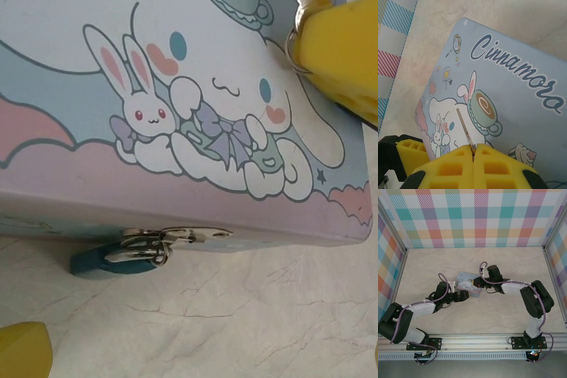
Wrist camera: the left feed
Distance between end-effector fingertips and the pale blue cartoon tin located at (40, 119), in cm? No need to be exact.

roughly 7 centimeters

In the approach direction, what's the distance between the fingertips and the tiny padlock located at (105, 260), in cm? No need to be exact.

Estimated 3 centimeters.

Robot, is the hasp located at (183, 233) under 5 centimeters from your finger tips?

yes

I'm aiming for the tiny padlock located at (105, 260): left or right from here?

From what I can see, left.

